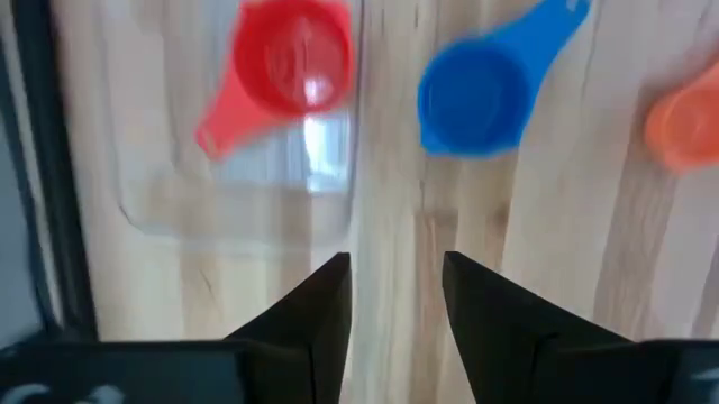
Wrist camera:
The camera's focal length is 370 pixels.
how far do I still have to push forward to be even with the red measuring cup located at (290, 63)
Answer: 22 cm from the fingertips.
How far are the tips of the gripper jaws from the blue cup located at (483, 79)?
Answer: The gap is 21 cm.
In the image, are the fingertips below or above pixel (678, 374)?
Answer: In the image, the fingertips are above pixel (678, 374).
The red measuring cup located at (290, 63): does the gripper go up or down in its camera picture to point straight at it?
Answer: Direction: up.
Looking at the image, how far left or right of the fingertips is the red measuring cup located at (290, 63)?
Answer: Roughly 7 cm to the left.
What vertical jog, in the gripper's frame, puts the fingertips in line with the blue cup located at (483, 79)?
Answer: Shift 5 cm up.
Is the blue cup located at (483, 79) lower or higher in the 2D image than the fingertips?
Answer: The blue cup located at (483, 79) is higher in the 2D image.
